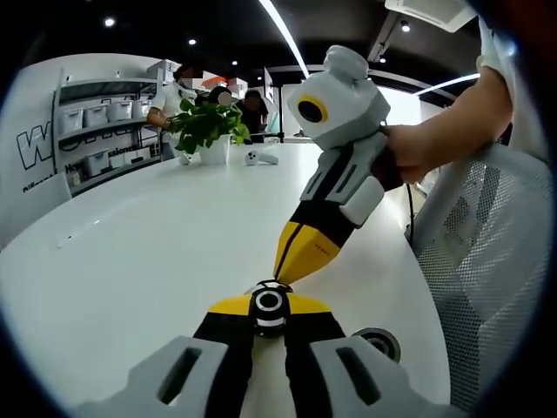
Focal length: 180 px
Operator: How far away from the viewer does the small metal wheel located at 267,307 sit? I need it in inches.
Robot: Somewhere near 4.2 inches.
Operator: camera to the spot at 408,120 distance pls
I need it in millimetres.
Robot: 3976 millimetres.
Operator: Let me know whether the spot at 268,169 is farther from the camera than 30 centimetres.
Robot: yes
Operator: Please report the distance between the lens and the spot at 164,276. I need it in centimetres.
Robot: 15.9 centimetres or so.
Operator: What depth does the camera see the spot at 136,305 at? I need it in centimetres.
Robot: I'd estimate 11.8 centimetres.
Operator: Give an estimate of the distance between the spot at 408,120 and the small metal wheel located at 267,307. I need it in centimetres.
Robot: I'd say 633.4 centimetres.
